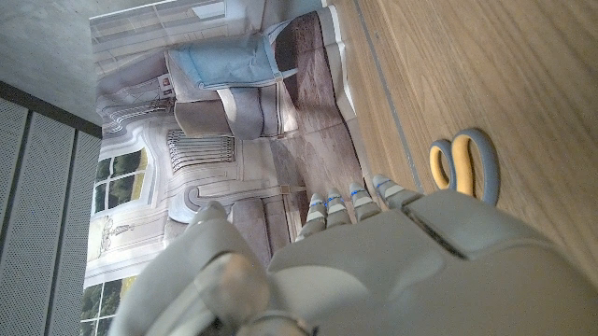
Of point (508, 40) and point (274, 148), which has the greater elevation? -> point (274, 148)
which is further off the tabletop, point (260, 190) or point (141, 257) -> point (141, 257)
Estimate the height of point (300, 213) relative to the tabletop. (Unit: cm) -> 20.8
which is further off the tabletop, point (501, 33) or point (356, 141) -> point (356, 141)
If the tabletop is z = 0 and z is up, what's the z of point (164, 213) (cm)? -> 56.0
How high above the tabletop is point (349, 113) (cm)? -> 1.7
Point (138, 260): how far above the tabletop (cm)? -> 62.5
